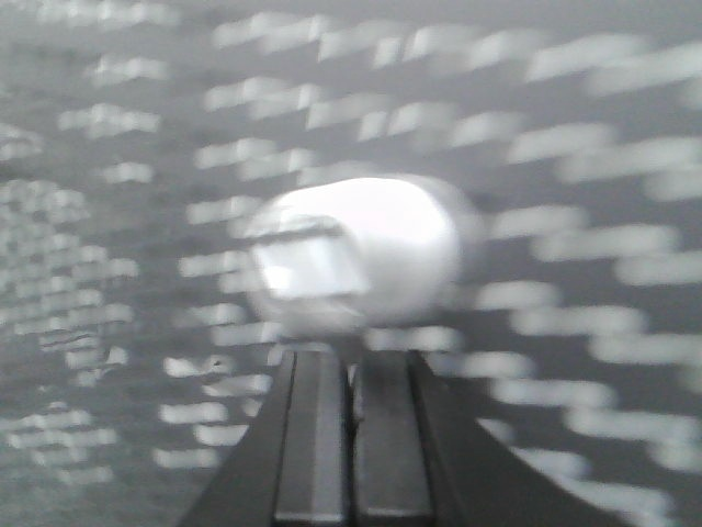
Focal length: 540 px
**Question:** depth of point (619, 494)
In cm, please.
**Answer:** 12.8

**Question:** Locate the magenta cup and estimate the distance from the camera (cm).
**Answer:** No magenta cup in this image.

**Question:** Do you see a smeared pale rounded knob anywhere?
**Answer:** Yes.

